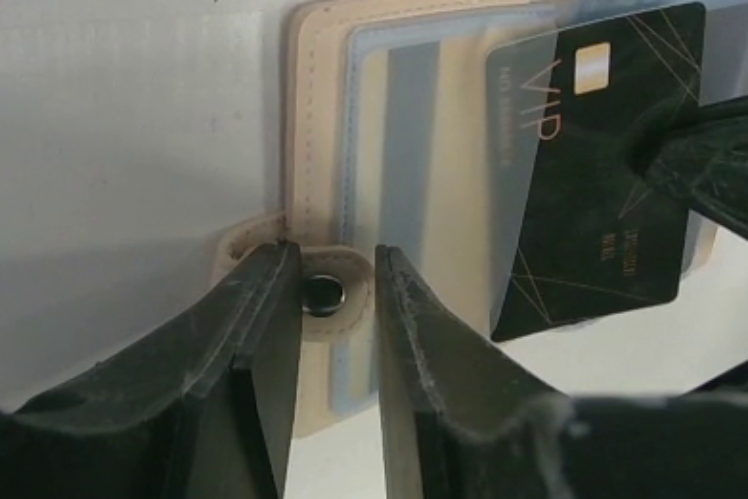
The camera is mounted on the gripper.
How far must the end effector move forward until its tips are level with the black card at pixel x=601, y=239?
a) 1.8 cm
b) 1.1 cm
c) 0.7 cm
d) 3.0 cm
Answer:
d) 3.0 cm
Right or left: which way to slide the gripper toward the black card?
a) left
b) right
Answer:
b) right
